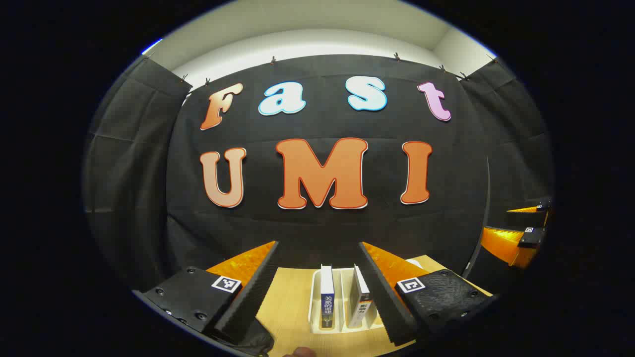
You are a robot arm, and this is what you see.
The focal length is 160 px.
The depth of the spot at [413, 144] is 0.62 metres.
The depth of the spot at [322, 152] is 0.66 metres.
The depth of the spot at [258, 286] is 0.08 metres.
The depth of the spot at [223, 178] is 0.71 metres.
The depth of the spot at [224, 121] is 0.70 metres.
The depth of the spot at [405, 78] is 0.61 metres.
